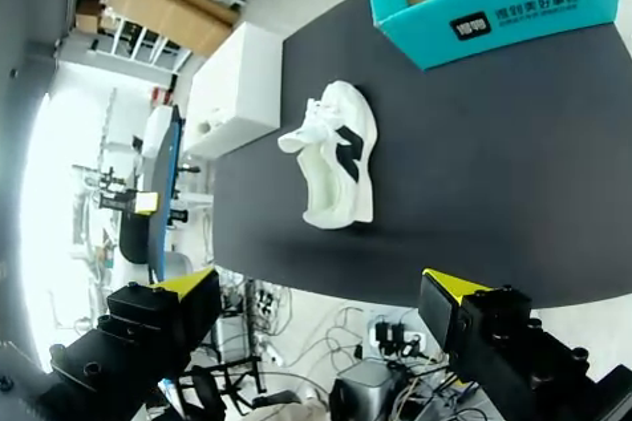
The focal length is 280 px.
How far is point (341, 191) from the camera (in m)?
0.46
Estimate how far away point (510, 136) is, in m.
0.35
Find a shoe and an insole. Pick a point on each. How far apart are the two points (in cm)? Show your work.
Shoe: at (335, 156), depth ≈ 46.9 cm
Insole: at (317, 189), depth ≈ 51.5 cm
Gap in the image plane ≈ 6.5 cm
Depth gap = 51.5 − 46.9 = 4.6 cm
Distance = √(gap in the image plane² + depth gap²) = √(6.5² + 4.6²) = 8.0 cm
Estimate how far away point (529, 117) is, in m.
0.33
